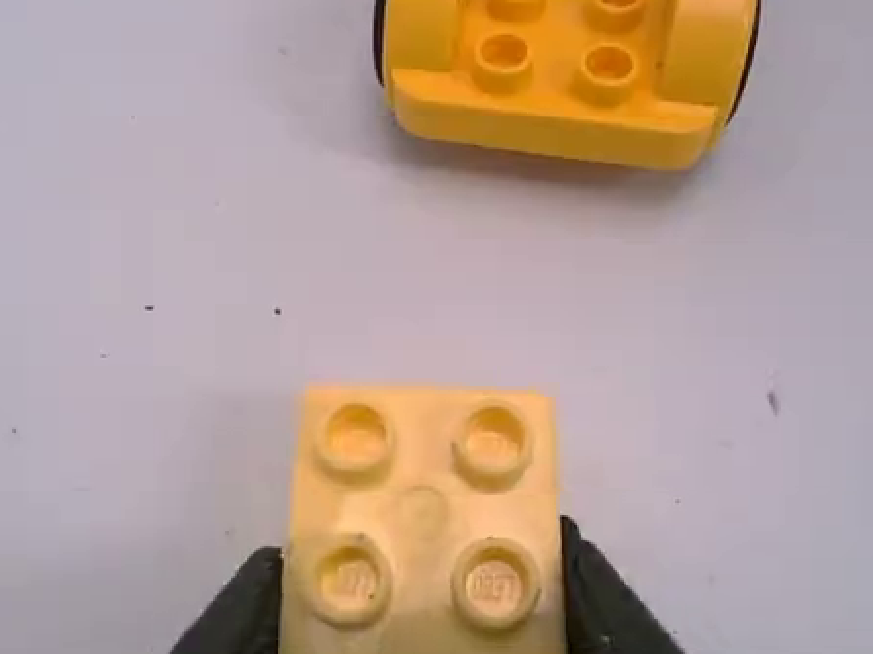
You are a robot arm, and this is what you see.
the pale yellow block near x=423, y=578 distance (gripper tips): 1.0 cm
